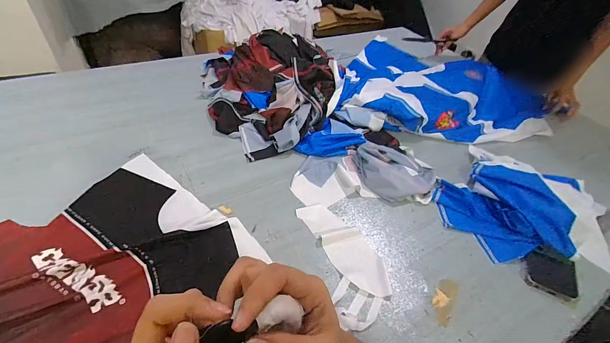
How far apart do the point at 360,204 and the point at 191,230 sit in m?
0.351

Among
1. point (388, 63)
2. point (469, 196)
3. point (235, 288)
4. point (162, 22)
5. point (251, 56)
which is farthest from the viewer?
point (162, 22)

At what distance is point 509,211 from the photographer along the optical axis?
0.644m

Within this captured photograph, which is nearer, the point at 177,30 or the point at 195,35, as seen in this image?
the point at 195,35

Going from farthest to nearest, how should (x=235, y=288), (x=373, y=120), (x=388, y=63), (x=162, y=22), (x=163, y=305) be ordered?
(x=162, y=22), (x=388, y=63), (x=373, y=120), (x=235, y=288), (x=163, y=305)

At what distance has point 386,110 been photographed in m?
0.879

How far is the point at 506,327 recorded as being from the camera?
497mm

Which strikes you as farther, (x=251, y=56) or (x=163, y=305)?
(x=251, y=56)

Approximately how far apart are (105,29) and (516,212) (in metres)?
2.344

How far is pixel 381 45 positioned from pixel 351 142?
2.603ft

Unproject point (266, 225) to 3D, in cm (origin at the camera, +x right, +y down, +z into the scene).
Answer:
(-7.7, 10.8, 60.0)

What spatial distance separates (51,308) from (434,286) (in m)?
0.618

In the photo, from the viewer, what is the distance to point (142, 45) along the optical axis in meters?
2.082

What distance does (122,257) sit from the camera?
1.707ft

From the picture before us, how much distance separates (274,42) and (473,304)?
0.930 metres

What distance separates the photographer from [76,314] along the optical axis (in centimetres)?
45.3

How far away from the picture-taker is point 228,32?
1.868 metres

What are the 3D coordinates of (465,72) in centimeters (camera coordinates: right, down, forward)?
(64.1, -39.7, 119.9)

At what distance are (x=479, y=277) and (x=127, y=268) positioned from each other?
624 mm

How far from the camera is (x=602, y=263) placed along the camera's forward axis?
0.595 metres

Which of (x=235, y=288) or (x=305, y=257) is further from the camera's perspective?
(x=305, y=257)

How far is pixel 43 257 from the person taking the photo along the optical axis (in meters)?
0.514

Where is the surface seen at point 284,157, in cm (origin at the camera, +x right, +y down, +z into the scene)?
(-5.0, -3.4, 74.6)
